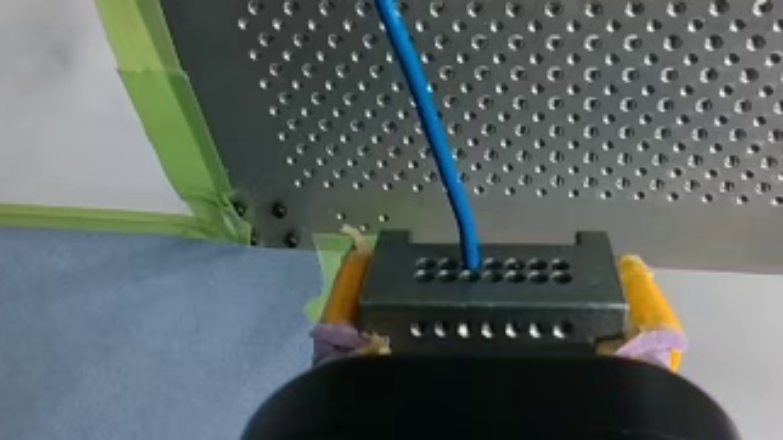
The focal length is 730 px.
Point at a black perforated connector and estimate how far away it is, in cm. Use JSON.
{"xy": [494, 309], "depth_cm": 11.1}
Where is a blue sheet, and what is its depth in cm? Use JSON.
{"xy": [115, 343], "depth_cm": 65.6}
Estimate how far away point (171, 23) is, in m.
0.411
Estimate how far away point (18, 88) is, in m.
0.467
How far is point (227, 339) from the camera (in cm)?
65.4
